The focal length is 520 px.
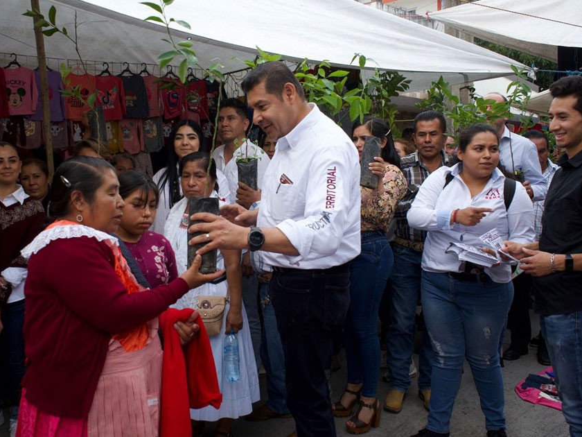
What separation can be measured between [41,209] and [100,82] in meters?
2.61

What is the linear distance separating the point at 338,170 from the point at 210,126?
502 cm

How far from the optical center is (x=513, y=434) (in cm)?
346

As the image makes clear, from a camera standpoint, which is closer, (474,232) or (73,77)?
(474,232)

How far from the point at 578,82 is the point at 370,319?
1838 mm

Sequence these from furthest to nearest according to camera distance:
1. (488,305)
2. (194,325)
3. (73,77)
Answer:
(73,77)
(488,305)
(194,325)

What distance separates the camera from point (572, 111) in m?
2.55

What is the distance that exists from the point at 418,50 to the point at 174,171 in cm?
303

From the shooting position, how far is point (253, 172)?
286cm

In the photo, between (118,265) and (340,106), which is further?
(340,106)

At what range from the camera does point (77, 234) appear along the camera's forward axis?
6.20ft

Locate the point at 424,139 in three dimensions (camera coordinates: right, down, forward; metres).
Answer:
(1.03, -0.61, 4.06)

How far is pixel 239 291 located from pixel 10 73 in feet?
12.3

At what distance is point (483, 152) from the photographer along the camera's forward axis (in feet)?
10.2

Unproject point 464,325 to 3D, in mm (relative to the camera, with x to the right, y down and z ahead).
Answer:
(1047, 646, 3160)

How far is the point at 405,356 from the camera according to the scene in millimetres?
3870

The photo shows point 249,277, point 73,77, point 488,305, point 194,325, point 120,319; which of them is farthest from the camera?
point 73,77

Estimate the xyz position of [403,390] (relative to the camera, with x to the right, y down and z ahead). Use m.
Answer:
(0.83, 1.27, 3.87)

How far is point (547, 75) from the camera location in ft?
47.6

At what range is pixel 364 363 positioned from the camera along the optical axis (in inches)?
139

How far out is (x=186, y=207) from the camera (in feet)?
10.9

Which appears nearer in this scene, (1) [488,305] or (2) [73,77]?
(1) [488,305]

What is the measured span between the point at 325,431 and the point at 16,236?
244 cm
